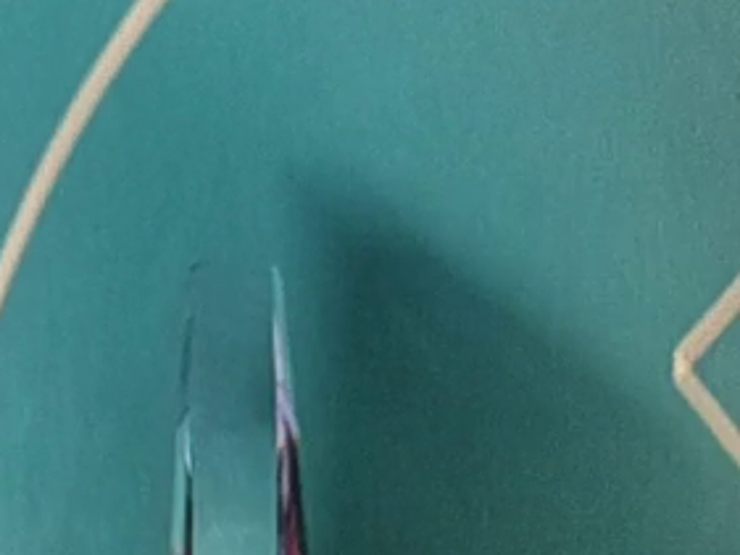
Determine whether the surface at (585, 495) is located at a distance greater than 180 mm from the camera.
No.
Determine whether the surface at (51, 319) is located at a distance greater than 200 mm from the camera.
No.
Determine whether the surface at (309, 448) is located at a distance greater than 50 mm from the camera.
Yes.
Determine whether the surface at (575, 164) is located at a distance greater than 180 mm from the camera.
No.
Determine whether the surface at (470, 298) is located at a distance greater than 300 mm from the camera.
No.
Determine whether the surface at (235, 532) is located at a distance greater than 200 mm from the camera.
No.
